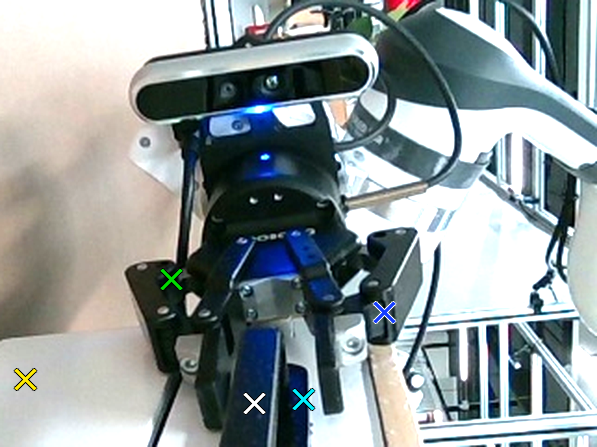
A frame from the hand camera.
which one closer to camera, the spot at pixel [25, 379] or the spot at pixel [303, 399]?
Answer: the spot at pixel [303, 399]
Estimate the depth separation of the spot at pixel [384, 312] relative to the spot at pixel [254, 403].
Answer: roughly 4.0 inches
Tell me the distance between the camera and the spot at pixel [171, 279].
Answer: roughly 12.5 inches
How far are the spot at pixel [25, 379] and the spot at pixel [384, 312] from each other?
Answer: roughly 6.3 inches
